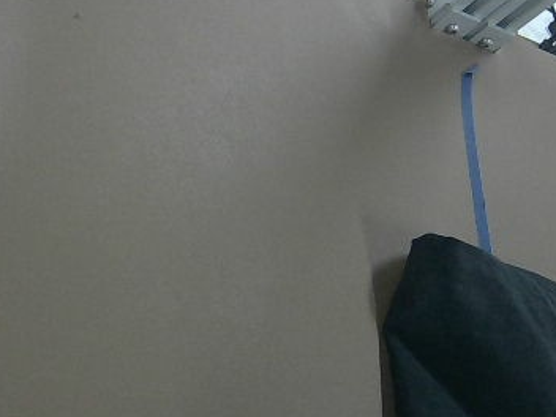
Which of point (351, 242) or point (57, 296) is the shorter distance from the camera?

Point (57, 296).

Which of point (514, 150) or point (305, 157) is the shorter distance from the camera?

Point (305, 157).

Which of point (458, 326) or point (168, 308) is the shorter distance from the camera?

Point (168, 308).

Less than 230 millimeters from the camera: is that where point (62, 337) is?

No.

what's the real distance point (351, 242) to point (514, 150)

179 millimeters.

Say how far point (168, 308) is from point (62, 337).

53 millimeters.

